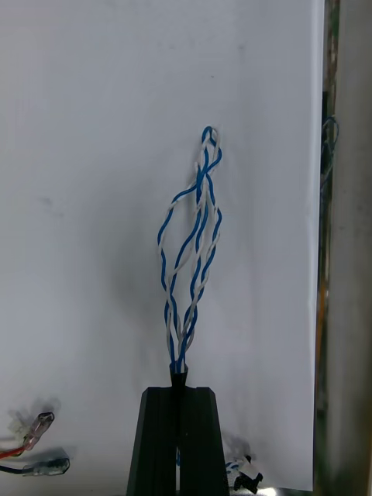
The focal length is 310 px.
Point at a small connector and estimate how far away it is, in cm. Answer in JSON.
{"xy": [60, 466], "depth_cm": 15.4}
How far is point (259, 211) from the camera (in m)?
0.113
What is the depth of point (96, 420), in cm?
14.5
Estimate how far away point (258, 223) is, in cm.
11.4
